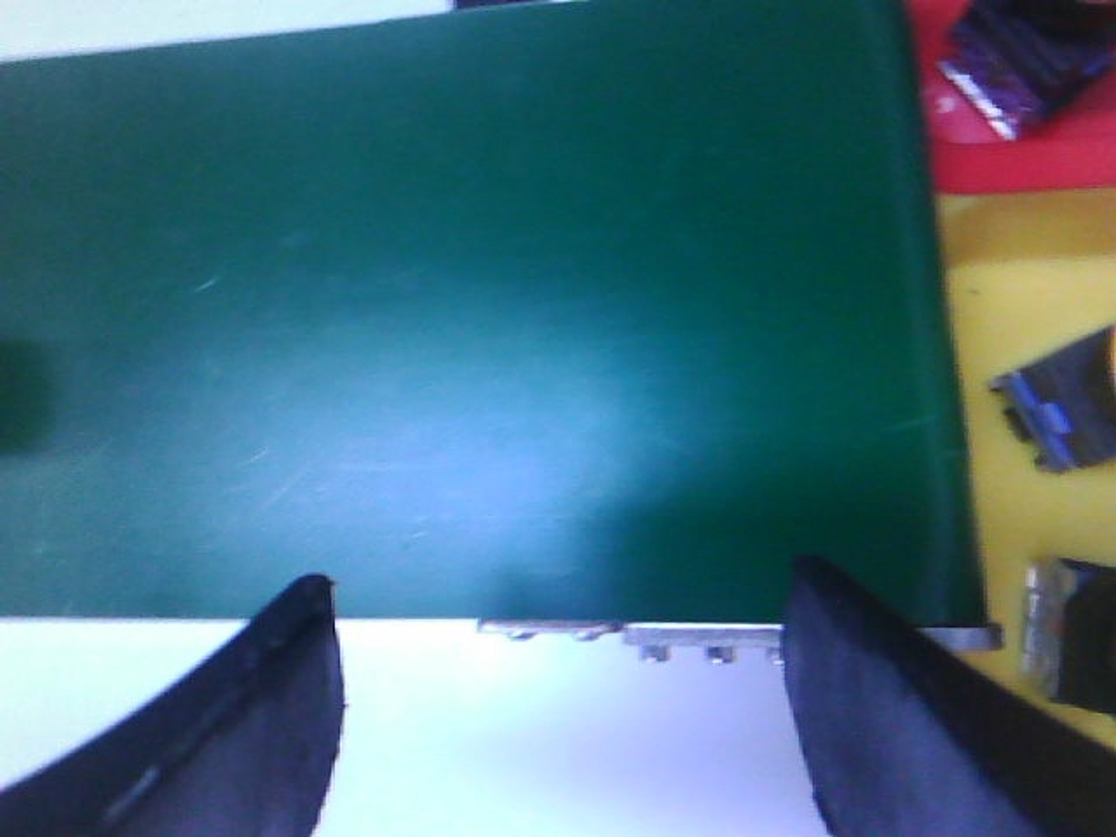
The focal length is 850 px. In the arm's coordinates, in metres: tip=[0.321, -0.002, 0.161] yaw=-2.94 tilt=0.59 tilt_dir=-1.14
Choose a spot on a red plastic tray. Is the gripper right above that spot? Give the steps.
Red plastic tray: pixel (1071, 152)
Going straight down, the gripper lands at: (620, 612)
Offset right in the picture ≈ 0.121 m
Offset up in the picture ≈ 0.115 m
Picture right, in the arm's axes = (cos(yaw), sin(yaw)) = (cos(-2.94), sin(-2.94)) = (-0.980, -0.200)
Picture up, in the arm's axes = (-sin(yaw), cos(yaw)) = (0.200, -0.980)
Move = offset right × picture right + offset up × picture up = 0.121 × (-0.980, -0.200) + 0.115 × (0.200, -0.980) = (-0.096, -0.137) m
Goal = tip + move = (0.321, -0.002) + (-0.096, -0.137) = (0.225, -0.139) m
Distance to move = √((-0.096)² + (-0.137)²) = 0.167 m
Lined up (within 0.02 m)? 0.167 ≥ 0.02, so no
